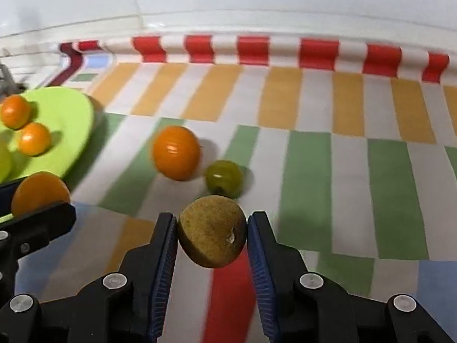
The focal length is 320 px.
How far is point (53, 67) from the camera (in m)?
0.47
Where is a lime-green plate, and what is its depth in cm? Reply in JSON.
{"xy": [66, 110], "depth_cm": 33.0}
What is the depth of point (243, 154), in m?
0.26
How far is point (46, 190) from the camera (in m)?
0.15
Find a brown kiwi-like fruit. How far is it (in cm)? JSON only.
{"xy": [211, 223], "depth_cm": 11.0}
